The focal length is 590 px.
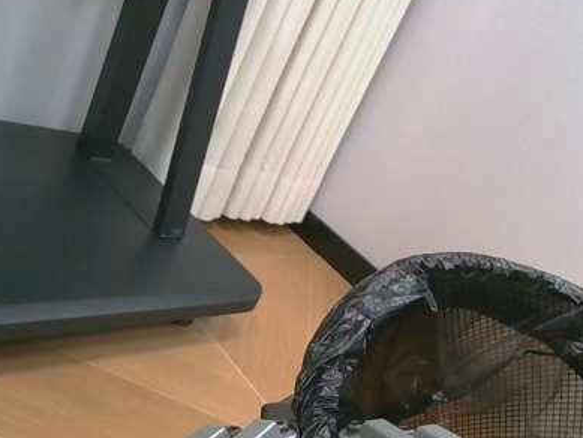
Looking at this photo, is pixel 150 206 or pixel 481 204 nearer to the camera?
pixel 150 206

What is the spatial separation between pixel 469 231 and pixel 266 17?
0.484 meters

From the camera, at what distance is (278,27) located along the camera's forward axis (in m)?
0.927

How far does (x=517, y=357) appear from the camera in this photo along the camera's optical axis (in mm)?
265

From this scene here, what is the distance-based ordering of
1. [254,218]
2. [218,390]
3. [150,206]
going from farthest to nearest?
[254,218] → [150,206] → [218,390]

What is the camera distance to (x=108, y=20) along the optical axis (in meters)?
0.914

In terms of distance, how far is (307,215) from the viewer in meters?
1.243

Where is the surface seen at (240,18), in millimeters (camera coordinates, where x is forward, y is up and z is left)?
(726, 235, 61)

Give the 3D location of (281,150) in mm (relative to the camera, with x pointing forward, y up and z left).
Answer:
(1077, 120, 19)

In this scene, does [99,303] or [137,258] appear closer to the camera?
[99,303]

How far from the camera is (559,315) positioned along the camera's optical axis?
0.844ft

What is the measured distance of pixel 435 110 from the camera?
1.074 metres

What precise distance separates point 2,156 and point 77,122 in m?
0.216

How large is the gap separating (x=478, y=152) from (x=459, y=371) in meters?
0.807

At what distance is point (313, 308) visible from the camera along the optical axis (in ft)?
3.264

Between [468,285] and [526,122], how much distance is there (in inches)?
31.19

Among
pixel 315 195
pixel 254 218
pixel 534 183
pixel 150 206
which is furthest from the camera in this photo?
pixel 315 195

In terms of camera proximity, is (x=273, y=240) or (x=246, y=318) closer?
(x=246, y=318)

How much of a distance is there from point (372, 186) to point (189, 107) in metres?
0.513

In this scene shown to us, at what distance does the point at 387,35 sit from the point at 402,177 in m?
0.253

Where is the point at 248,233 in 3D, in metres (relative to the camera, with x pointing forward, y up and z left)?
(1.135, -0.029, 0.083)

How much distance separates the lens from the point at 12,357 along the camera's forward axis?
58.7cm

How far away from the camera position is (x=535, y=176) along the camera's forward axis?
0.956 m
